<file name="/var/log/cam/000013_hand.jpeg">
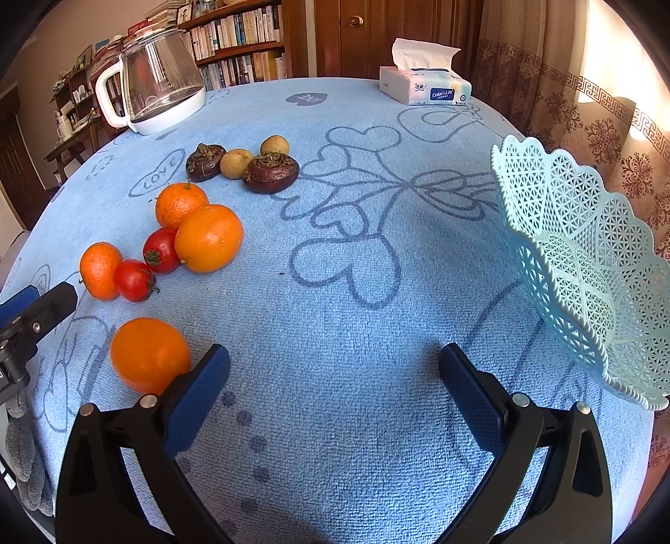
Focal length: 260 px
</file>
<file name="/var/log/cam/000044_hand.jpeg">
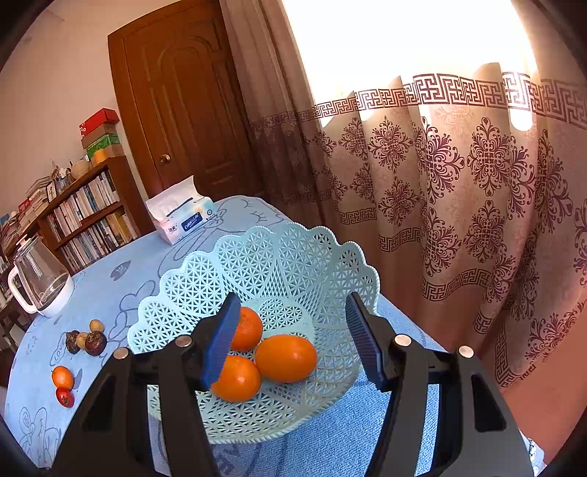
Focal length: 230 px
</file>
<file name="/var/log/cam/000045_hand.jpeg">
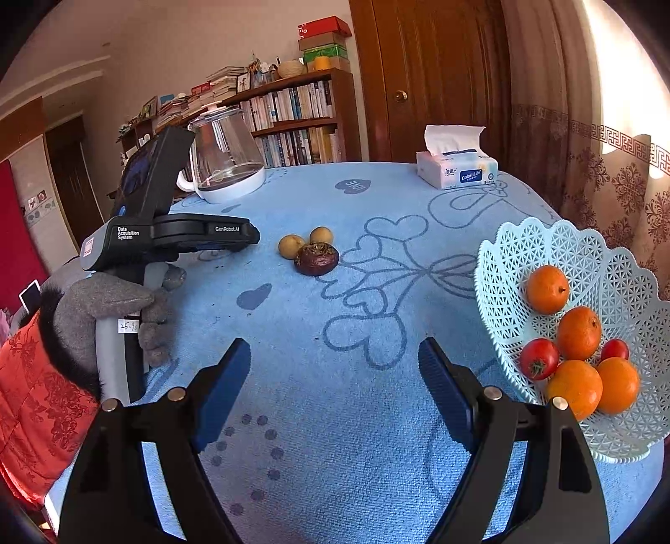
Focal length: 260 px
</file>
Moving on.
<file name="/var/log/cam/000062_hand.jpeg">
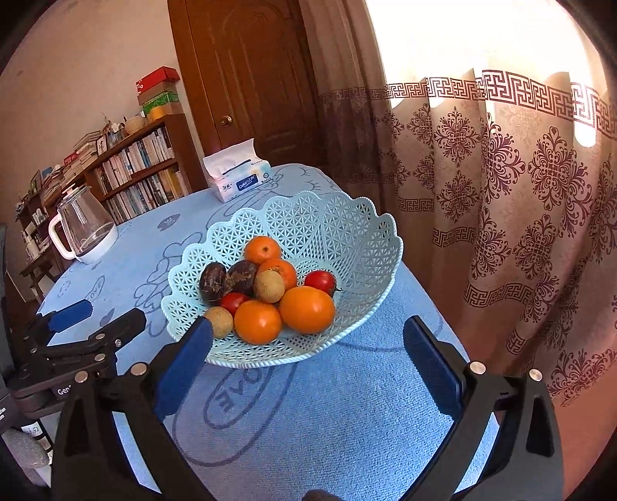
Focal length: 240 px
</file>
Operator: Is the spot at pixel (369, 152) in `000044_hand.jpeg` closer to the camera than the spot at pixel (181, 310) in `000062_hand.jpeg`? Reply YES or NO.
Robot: NO
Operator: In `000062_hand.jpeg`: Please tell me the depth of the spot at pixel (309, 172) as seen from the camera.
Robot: 0.510 m
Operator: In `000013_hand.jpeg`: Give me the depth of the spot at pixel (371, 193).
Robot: 0.176 m
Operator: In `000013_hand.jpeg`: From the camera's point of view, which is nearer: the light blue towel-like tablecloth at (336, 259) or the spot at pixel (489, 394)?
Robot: The spot at pixel (489, 394)
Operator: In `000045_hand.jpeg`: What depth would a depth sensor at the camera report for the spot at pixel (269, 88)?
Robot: 1.094 m
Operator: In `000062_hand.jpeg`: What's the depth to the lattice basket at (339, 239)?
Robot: 0.255 m
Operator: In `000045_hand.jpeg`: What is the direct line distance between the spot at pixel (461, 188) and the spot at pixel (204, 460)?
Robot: 0.470 m
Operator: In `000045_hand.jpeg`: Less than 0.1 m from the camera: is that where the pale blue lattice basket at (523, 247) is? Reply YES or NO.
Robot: NO
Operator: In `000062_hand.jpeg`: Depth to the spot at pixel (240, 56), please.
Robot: 1.009 m
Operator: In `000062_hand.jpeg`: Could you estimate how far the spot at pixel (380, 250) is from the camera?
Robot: 0.199 m
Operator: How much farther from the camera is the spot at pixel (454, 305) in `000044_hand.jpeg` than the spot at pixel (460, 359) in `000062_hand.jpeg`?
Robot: 0.365 m
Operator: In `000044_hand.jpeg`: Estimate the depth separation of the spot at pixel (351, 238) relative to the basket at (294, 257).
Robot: 0.611 m
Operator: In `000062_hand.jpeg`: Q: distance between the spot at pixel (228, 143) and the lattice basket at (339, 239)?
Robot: 1.357 m
